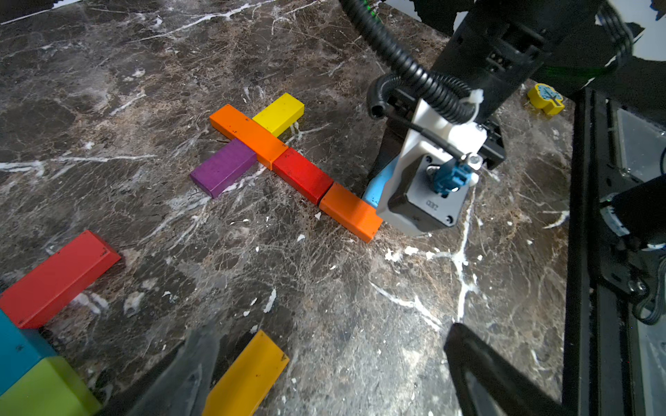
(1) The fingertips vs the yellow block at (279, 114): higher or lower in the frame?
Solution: Lower
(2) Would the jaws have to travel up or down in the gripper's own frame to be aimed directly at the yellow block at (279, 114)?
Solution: Up
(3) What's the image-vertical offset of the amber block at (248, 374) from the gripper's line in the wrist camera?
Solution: 8 cm down
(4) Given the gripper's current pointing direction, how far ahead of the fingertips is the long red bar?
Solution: Approximately 6 cm
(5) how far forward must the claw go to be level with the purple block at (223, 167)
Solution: Approximately 16 cm
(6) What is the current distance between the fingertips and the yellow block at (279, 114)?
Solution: Approximately 24 cm
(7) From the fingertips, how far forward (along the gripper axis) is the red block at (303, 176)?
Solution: Approximately 16 cm
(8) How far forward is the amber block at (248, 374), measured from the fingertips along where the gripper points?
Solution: Approximately 3 cm
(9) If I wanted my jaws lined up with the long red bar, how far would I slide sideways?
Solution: 19 cm left
